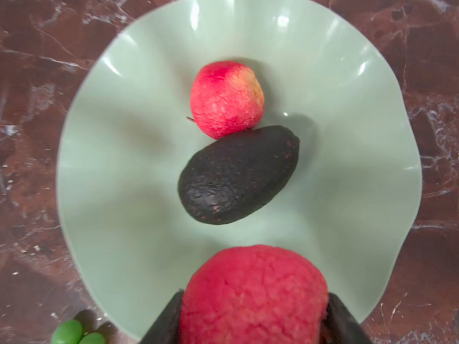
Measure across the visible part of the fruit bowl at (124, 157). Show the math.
True size ≈ 22.4 cm
Edge pixels: (56, 172), (416, 144)
Apparent size = √((416 − 56)² + (172 − 144)²) = 361 px
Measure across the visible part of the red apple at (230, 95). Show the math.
True size ≈ 5.3 cm
Edge pixels: (191, 108), (260, 86)
Apparent size = √((260 − 191)² + (108 − 86)²) = 72 px
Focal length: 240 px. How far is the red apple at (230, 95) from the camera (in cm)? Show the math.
Distance = focal length × true size / apparent size = 240 × 5.3 / 72 = 17.7 cm
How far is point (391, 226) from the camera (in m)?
0.144
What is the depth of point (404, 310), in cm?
19.0
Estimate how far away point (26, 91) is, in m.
0.239
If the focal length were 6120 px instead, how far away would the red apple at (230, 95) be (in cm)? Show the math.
Distance = focal length × true size / apparent size = 6120 × 5.3 / 72 = 450.5 cm
